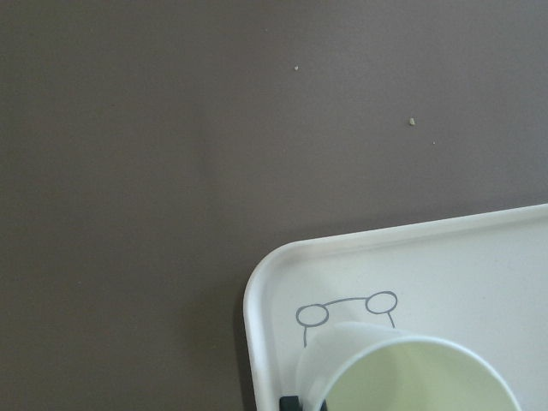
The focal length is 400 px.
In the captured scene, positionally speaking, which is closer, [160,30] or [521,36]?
[160,30]

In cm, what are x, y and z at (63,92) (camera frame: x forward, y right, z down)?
(22.8, -12.1, -6.6)

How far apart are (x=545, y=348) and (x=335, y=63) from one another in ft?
0.716

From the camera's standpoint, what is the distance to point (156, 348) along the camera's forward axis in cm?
21.3

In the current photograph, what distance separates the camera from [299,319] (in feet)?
0.732

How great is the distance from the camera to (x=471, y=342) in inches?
9.25

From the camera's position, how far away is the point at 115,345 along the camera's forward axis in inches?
8.29

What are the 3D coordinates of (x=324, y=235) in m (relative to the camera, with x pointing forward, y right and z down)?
(0.235, 0.029, 0.017)

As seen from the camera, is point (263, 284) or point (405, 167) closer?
point (263, 284)

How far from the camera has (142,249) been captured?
0.220m

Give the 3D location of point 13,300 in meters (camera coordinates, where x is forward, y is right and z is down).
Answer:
(0.208, -0.137, 0.048)

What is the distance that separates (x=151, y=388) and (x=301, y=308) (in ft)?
0.296

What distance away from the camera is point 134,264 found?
0.717 feet

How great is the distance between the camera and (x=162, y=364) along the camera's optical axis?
0.696 ft

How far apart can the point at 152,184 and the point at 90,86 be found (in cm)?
6.9

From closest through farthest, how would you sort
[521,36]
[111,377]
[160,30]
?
[111,377], [160,30], [521,36]

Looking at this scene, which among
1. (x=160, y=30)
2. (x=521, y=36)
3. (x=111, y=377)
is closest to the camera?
(x=111, y=377)

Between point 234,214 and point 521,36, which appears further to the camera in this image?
point 521,36

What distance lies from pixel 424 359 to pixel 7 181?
0.244 meters

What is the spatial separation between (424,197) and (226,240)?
125 millimetres

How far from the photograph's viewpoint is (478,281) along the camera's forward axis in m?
0.241

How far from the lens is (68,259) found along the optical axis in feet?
0.703

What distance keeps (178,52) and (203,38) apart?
1.8cm
